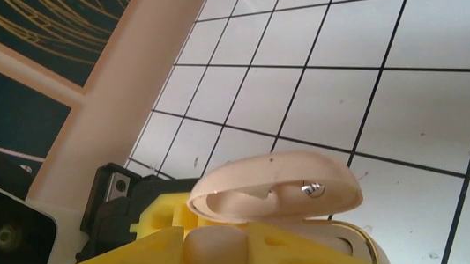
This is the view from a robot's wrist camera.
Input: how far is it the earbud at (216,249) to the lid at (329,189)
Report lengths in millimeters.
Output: 35 millimeters
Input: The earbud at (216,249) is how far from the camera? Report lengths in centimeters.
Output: 8.8 centimeters
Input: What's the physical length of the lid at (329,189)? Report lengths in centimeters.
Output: 4.9 centimeters
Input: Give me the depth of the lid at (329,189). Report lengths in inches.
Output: 3.8 inches
